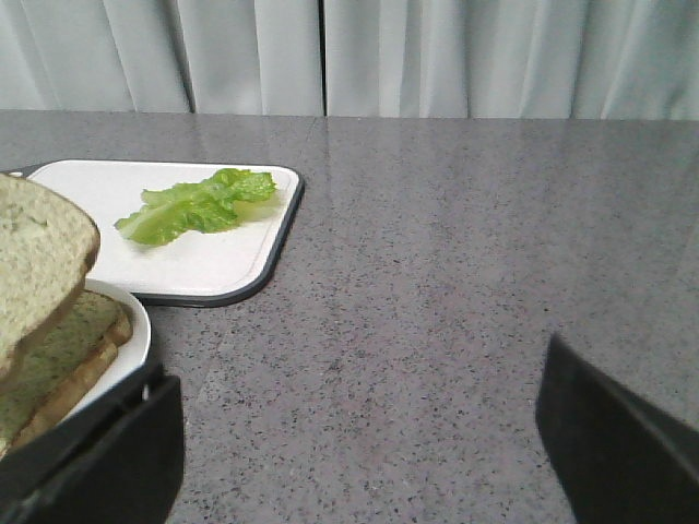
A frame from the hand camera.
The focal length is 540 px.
If this photo were flipped top to bottom, would the lettuce seen at (x=200, y=206) appear to the left or right of the bread seen at (x=67, y=365)?
1: left
2: right
2: right

If one arm comes in from the left edge of the photo and another from the right, which arm is farther from the plate seen at (x=132, y=355), right or left?
1: left
2: right
2: right

Suppose you stand behind the camera facing the same way. Which shoulder, left or right, is the plate seen at (x=132, y=355) farther from?
1: right
2: left
1: right

In a mirrored, selfie-style preview of this shot, which way from the lettuce seen at (x=200, y=206) is the bread seen at (x=67, y=365): left or right?
1: right
2: left
1: right

Does the lettuce seen at (x=200, y=206) fail to be nearer the camera than the bread seen at (x=67, y=365)?
1: yes
2: no
1: yes

